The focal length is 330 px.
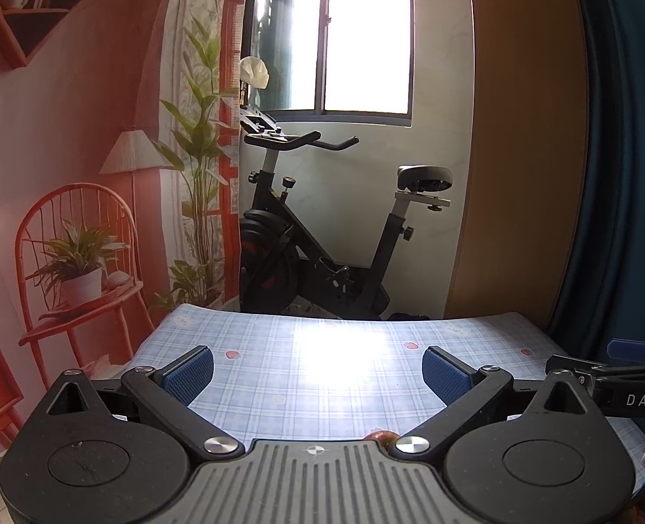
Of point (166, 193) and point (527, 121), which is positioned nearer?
point (527, 121)

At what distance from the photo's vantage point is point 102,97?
0.656 metres

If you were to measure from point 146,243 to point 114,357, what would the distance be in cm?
38.6

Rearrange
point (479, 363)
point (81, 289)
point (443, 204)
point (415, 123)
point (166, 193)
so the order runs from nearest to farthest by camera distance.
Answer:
1. point (479, 363)
2. point (81, 289)
3. point (166, 193)
4. point (443, 204)
5. point (415, 123)

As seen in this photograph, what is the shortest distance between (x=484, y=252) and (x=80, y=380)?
85.8 cm

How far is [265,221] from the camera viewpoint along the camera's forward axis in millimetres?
1385

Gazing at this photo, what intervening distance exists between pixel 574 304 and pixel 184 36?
143.7cm

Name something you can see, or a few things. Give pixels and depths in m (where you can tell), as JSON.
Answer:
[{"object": "dark blue curtain", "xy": [628, 151]}, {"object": "wooden panel", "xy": [524, 151], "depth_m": 0.656}, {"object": "black exercise bike", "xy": [303, 238], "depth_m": 1.356}, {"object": "blue checked cloth", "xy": [280, 369], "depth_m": 0.549}]

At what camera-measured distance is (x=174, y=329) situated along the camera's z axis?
2.104ft

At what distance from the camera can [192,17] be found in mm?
826

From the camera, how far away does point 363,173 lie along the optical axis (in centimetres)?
148.0

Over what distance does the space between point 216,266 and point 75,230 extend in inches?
24.56

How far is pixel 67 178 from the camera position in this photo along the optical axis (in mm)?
630

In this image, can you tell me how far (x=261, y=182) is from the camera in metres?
1.363

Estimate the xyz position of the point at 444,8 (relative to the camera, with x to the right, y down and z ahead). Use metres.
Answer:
(0.582, -1.202, 1.109)

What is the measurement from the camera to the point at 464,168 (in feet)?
4.235

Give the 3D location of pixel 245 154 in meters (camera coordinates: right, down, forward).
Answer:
(-0.403, -0.569, 1.627)

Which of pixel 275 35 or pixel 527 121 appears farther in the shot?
pixel 275 35
